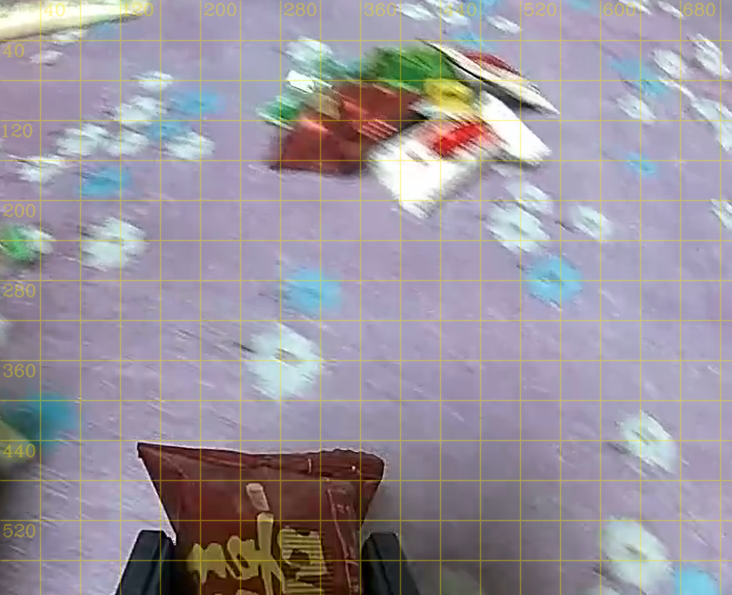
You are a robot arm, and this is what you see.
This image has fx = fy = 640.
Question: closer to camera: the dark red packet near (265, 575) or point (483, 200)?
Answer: the dark red packet near (265, 575)

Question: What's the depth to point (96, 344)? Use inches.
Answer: 8.1 inches

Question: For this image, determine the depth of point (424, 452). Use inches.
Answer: 7.1 inches

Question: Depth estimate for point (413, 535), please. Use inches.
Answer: 6.4 inches

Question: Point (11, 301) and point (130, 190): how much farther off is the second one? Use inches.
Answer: 1.8 inches

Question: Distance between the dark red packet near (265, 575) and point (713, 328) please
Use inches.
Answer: 7.7 inches

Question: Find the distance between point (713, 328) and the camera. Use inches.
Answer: 8.5 inches

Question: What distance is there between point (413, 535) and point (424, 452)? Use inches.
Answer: 1.0 inches

